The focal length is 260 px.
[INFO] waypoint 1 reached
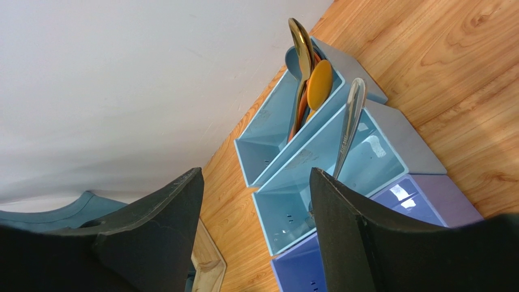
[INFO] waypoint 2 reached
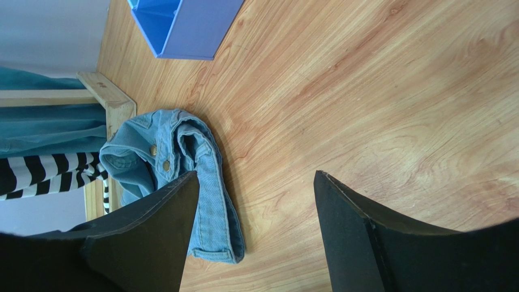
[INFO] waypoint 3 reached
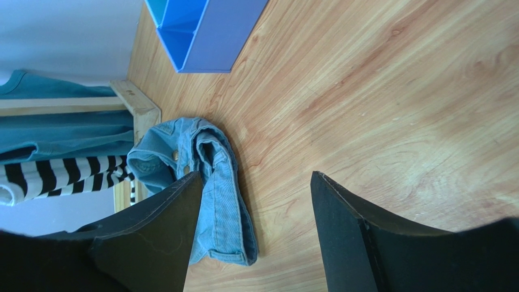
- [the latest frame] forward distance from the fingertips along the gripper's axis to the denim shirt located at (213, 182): 11 cm
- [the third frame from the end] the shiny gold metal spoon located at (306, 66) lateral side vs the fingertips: right
